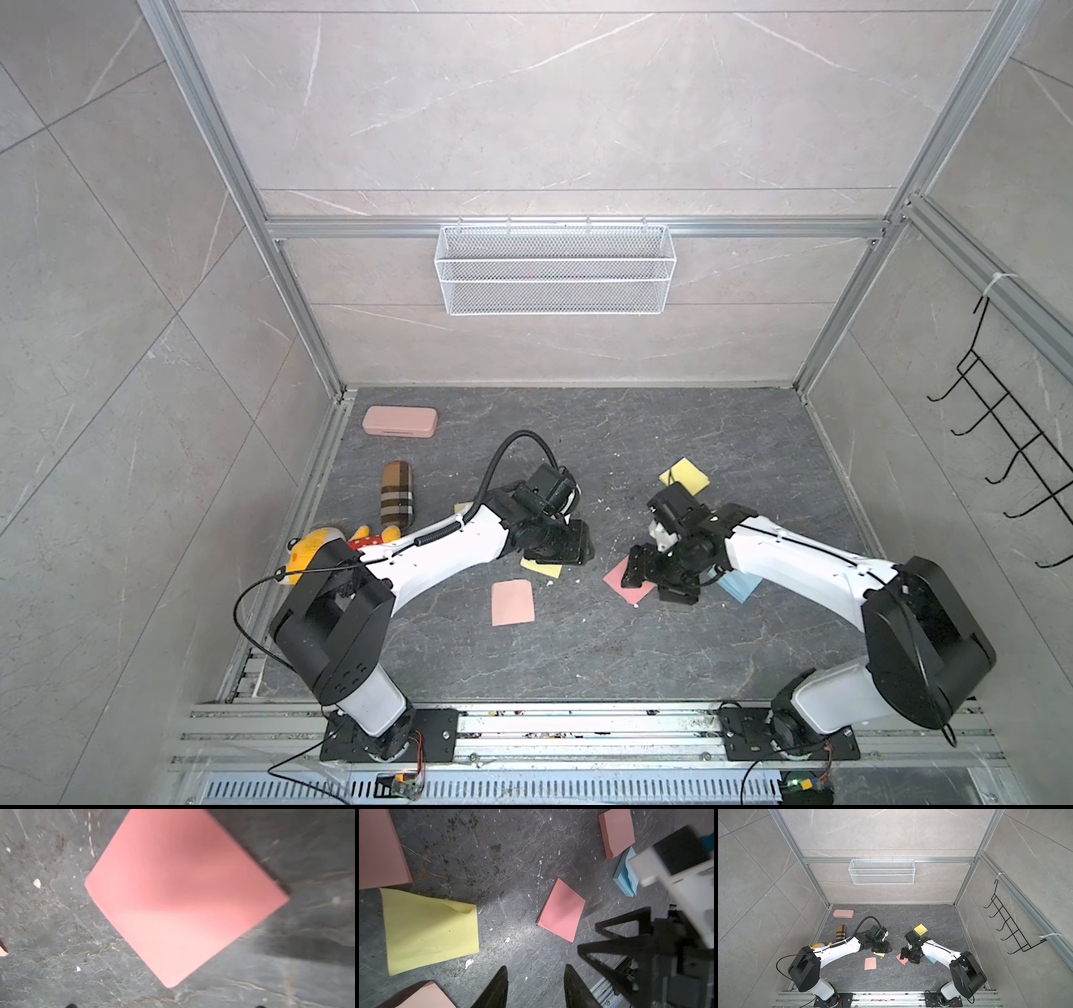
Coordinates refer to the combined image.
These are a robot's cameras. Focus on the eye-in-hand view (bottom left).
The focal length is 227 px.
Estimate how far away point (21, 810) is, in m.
0.135
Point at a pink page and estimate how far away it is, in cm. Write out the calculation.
Location: (183, 879)
Endpoints: (118, 828), (230, 943)
Span in pixels = √((230 - 118)² + (943 - 828)²) = 161 px
Actual span ≈ 8.0 cm
Depth = focal length × actual span / span in pixels = 227 × 8.0 / 161 = 11.3 cm
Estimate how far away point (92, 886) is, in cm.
13.9
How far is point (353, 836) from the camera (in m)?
0.082
